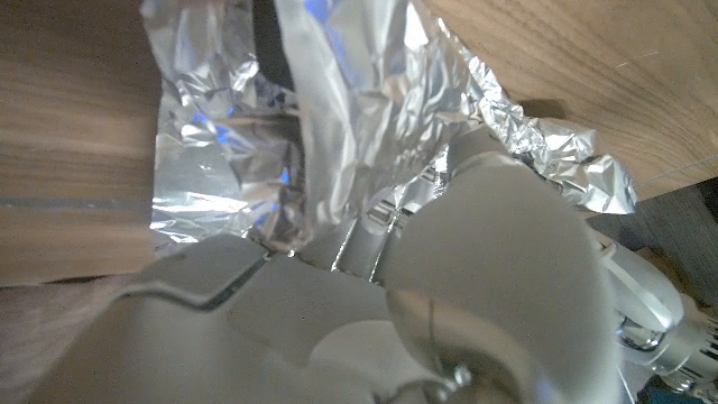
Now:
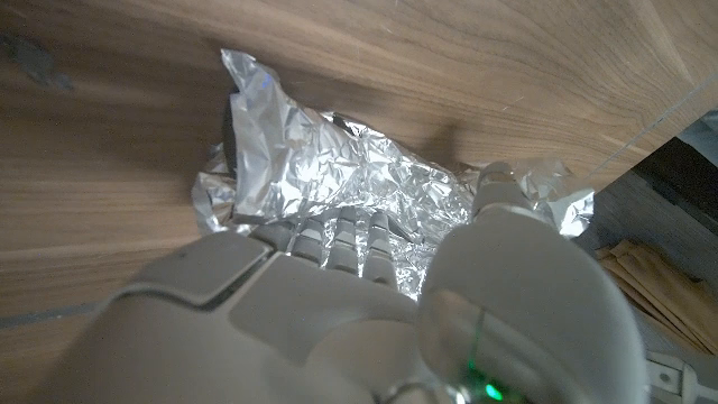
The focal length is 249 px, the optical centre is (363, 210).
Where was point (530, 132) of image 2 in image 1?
[630, 110]
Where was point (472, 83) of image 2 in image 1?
[604, 10]
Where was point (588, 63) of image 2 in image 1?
out of view
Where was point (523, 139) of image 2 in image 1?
[616, 117]
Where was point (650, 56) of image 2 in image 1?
out of view
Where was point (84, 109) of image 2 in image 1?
out of view
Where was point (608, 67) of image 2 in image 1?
out of view
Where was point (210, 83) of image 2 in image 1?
out of view
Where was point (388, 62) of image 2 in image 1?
out of view
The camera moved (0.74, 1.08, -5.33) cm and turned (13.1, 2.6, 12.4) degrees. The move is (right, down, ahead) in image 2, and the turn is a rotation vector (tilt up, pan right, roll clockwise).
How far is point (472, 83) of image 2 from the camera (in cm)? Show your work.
In image 1: (604, 10)
Lens distortion: small, but non-square pixels can throw off triangulation
Depth: about 21.3 cm
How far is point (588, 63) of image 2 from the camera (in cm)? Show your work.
In image 1: out of view, so can't triangulate
Depth: about 25.5 cm
